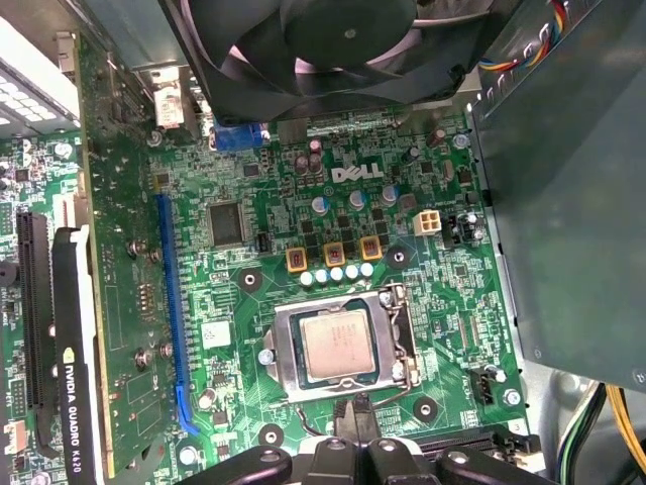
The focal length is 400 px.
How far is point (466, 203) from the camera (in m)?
0.207
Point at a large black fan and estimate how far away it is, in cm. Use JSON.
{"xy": [334, 51], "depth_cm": 11.8}
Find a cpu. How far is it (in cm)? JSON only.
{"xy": [336, 343], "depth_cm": 18.8}
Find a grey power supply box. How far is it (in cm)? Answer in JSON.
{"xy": [565, 202], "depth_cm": 15.8}
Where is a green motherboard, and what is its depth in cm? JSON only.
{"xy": [424, 292], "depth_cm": 20.0}
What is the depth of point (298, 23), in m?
0.105
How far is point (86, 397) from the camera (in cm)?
12.0
